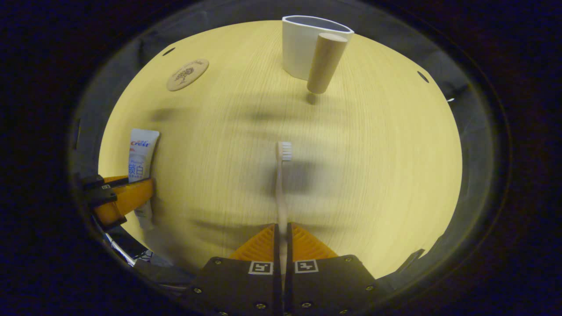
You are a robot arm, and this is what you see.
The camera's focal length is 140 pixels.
Guess how far pixel column 305, row 141 is from the lens. Use centimetres. Just the number. 14.8
What depth does the camera see pixel column 328, row 173 at? Use centimetres. Just the number. 14.3
Could you tell me how far apart pixel column 305, row 141 and pixel column 306, row 106 really are? Use centimetres. Just the number. 5.1
Tell me how much more distant pixel column 340, row 88 is than pixel column 280, row 210. Use centimetres. Just the number. 2.3
So how far away from us is pixel column 209, row 84 in this picture? Use centimetres. Just the number. 15.9
is pixel column 306, row 106 closer than 20cm to the camera
Reply YES or NO. YES
Estimate the camera's range to pixel column 289, row 221. Use centimetres. Just the number. 13.6
